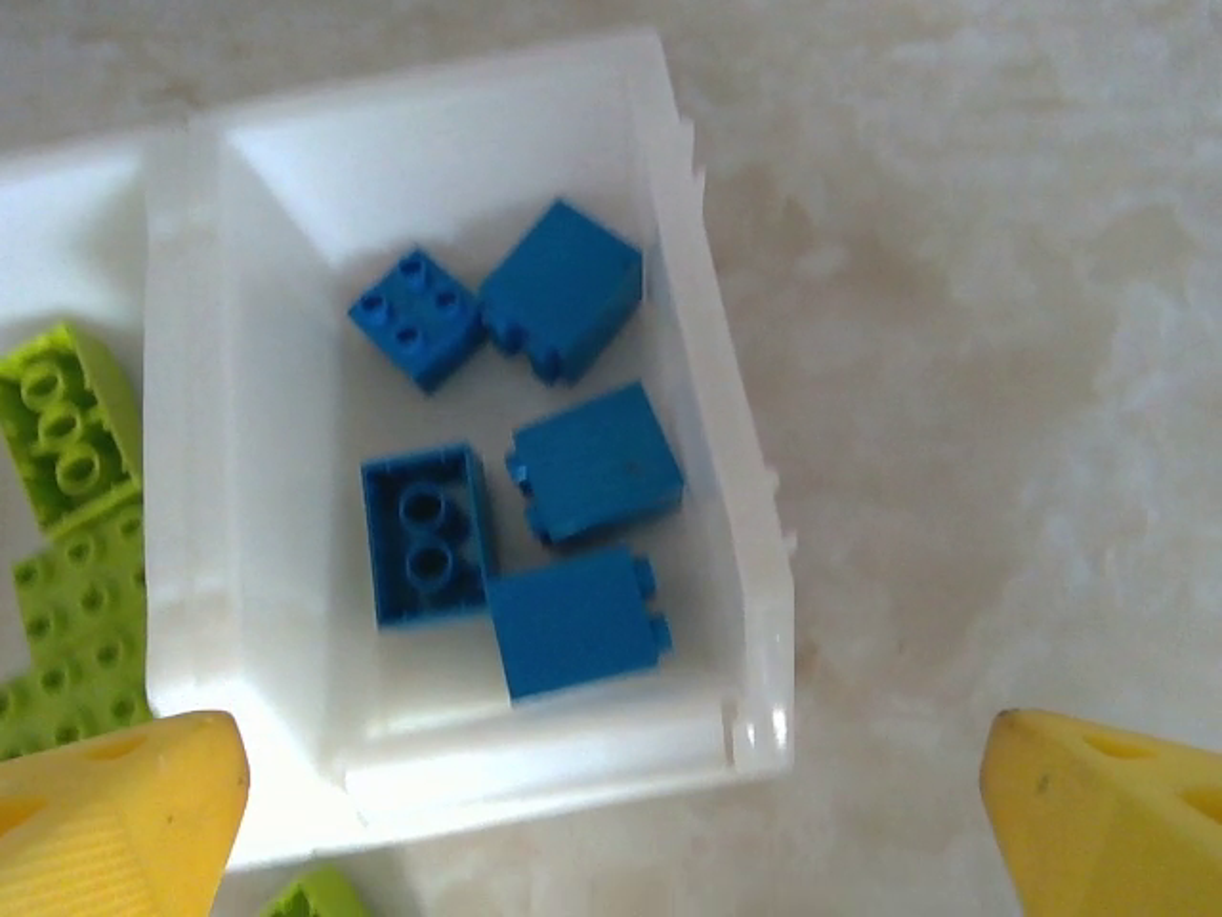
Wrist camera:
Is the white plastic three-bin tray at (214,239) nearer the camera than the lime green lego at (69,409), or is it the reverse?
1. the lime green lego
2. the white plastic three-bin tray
2.
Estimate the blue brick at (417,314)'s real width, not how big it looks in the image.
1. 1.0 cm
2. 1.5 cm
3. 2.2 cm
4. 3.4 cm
4.
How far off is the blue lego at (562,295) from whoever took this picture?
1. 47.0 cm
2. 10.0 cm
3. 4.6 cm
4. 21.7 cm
4.
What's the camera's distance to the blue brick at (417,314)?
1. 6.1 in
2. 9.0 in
2.
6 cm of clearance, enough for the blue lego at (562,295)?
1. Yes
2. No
1.
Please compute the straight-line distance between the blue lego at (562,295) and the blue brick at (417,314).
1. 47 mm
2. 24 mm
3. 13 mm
1.
